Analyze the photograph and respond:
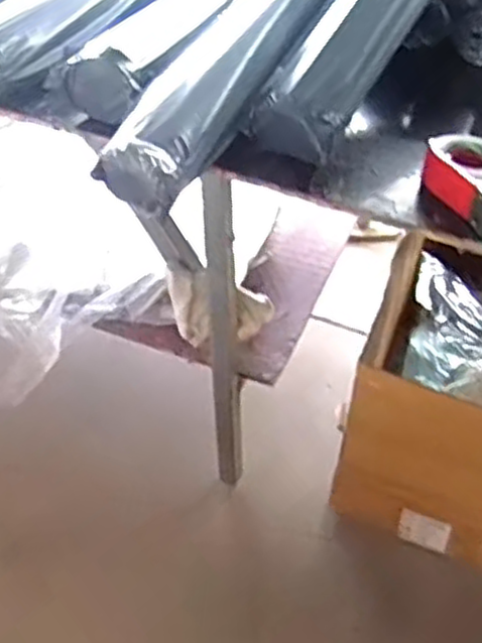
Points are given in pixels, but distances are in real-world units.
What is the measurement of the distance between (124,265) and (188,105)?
0.79m

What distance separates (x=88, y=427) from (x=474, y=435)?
0.85 meters

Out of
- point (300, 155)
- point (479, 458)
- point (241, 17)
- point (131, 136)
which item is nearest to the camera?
point (131, 136)

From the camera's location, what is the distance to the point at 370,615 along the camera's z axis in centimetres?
166.0

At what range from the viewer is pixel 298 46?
3.820 ft

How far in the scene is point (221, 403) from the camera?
1.53 metres

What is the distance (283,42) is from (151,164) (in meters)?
0.35

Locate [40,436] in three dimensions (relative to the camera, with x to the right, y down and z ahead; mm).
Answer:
(-437, 251, 1725)

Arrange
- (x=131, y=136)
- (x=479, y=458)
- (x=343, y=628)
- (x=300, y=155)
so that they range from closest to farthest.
(x=131, y=136)
(x=300, y=155)
(x=479, y=458)
(x=343, y=628)

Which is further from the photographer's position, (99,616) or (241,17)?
(99,616)

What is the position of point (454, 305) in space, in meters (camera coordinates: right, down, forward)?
(0.526, -0.038, 1.831)

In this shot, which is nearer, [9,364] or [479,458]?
[479,458]

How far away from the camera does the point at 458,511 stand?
147.0 centimetres

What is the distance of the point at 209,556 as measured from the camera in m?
1.73

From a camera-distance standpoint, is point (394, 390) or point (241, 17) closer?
point (241, 17)

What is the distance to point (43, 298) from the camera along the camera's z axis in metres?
1.66

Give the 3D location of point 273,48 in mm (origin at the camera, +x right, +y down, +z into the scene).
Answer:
(49, -414, 1123)

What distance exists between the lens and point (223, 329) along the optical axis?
142.7 centimetres

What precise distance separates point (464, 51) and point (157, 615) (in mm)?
1345

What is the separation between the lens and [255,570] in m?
1.72

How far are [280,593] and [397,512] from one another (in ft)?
1.13

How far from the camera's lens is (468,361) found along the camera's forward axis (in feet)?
5.79

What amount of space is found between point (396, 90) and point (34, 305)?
2.943ft
